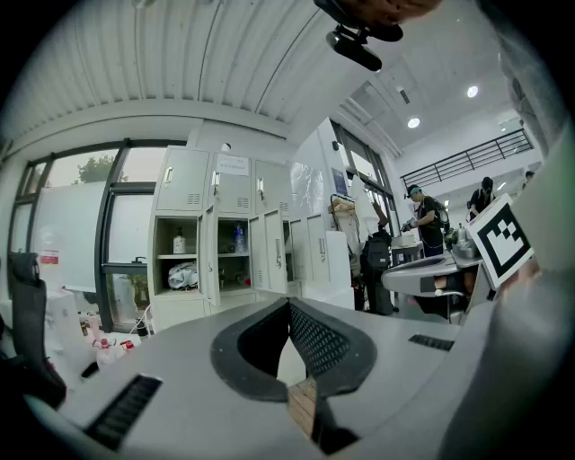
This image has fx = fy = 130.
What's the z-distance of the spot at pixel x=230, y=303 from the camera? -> About 675 mm.
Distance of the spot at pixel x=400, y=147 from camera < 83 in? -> Nope.
